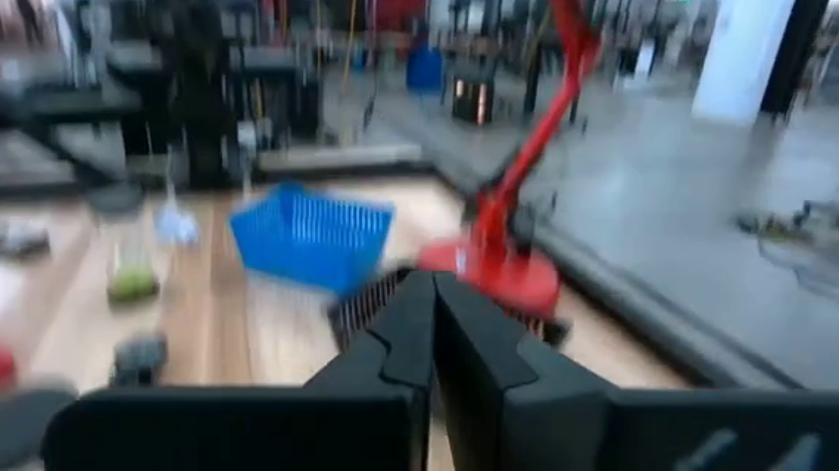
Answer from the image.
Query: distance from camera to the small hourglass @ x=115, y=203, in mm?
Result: 413 mm
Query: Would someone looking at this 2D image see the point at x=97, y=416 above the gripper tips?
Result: no
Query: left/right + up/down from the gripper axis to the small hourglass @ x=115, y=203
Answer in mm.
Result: 246 mm to the left, then 85 mm down
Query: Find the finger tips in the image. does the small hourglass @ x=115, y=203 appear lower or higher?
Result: higher
